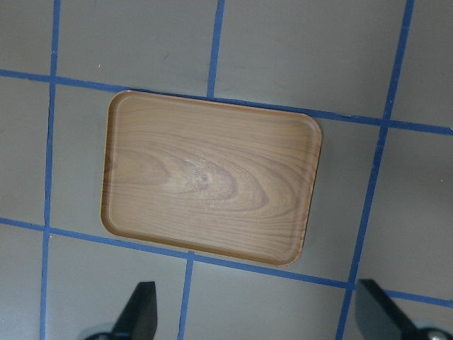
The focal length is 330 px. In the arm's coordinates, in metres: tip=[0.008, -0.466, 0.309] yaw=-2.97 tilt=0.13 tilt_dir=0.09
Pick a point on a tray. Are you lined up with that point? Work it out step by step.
Tray: at (209, 178)
Spot straight below the gripper: (266, 187)
Gap right in the image ≈ -0.085 m
Gap up in the image ≈ 0.015 m
Image right, in the arm's axes = (cos(yaw), sin(yaw)) = (cos(-2.97), sin(-2.97)) = (-0.985, -0.171)
Image up, in the arm's axes = (-sin(yaw), cos(yaw)) = (0.171, -0.985)
Move = gap right × image right + gap up × image up = -0.085 × (-0.985, -0.171) + 0.015 × (0.171, -0.985) = (0.086, 0.000) m
Goal = tip + move = (0.008, -0.466) + (0.086, 0.000) = (0.094, -0.466) m
Distance to move = √(0.086² + 0.000²) = 0.086 m
Lined up (within 0.02 m)? 0.086 ≥ 0.02, so no
